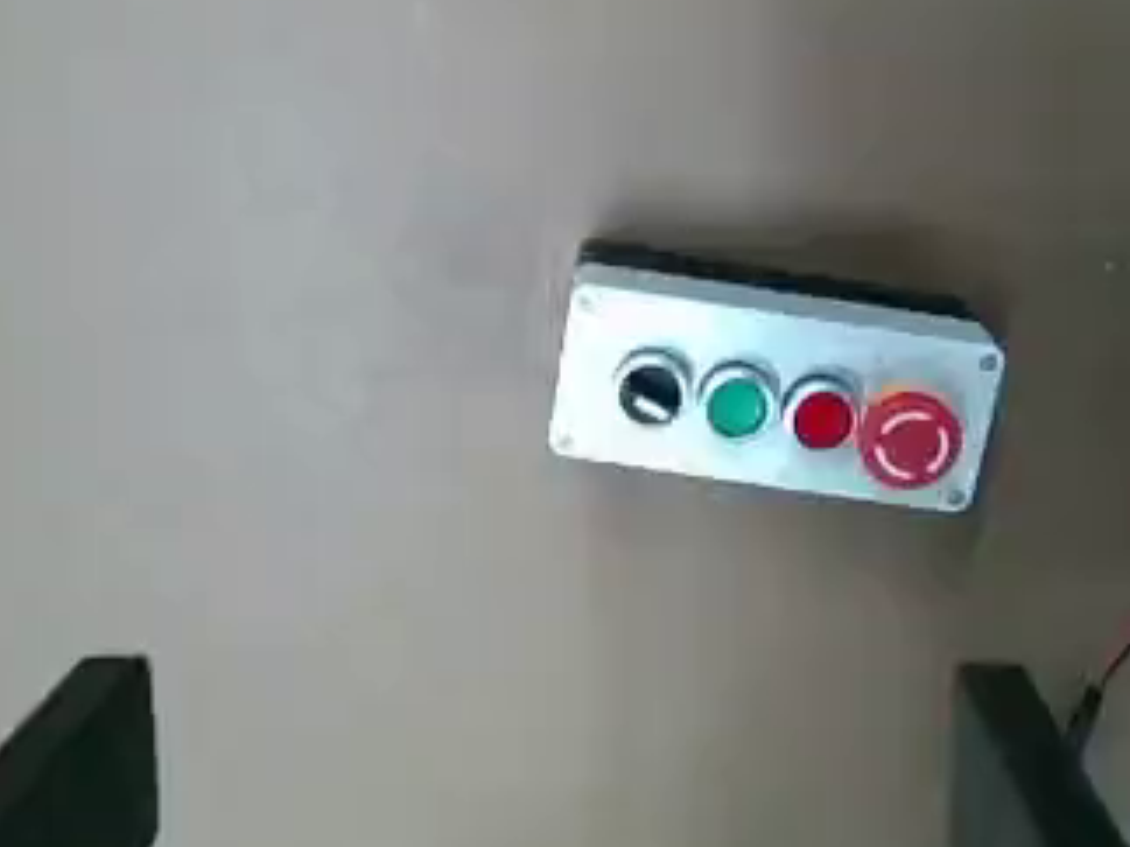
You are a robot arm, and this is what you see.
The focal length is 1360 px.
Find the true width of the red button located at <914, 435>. 0.04m
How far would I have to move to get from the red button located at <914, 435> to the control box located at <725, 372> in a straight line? 0.07m
